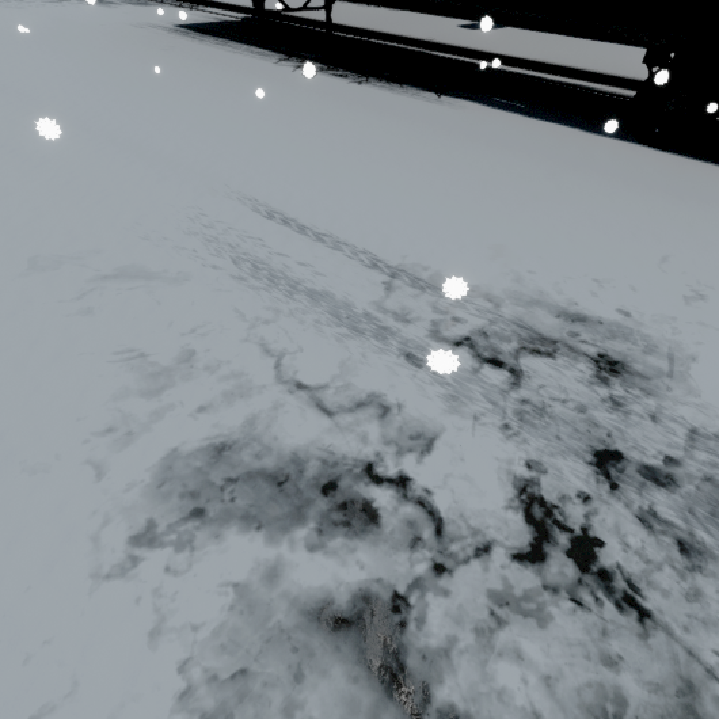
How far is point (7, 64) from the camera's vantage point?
27.5 ft

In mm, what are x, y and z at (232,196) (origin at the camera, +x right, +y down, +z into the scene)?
(-1301, -1682, 4620)

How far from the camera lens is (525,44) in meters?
11.1

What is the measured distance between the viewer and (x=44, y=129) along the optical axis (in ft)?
12.7

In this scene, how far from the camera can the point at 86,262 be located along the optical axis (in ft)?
11.8

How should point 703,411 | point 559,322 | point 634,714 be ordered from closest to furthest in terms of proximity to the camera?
1. point 634,714
2. point 703,411
3. point 559,322

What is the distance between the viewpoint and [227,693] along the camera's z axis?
1.55m

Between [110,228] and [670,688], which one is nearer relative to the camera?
[670,688]

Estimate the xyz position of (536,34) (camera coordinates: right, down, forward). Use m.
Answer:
(5.05, -9.18, 12.44)

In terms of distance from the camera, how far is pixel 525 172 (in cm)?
539

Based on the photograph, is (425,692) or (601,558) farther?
(601,558)

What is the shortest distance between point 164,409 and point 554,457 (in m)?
2.21

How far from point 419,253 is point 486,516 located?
249 cm

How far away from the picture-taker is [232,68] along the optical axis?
351 inches

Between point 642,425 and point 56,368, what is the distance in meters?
3.56

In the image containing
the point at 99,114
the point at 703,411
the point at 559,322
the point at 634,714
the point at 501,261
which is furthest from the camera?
the point at 99,114

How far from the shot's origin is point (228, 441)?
7.80 ft

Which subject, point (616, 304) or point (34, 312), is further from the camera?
point (616, 304)

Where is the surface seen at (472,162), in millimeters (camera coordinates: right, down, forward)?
(1467, -2523, 5612)

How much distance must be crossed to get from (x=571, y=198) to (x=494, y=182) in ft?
2.92

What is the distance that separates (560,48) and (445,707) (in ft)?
45.4

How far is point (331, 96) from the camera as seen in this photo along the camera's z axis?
7632 millimetres

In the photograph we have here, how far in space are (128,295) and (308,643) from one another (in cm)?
273
